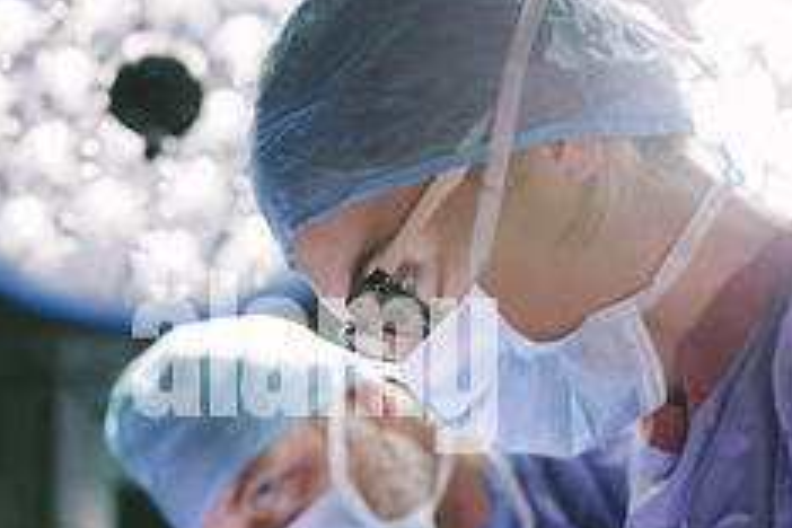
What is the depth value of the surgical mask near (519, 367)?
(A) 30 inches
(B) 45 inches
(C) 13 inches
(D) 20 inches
A
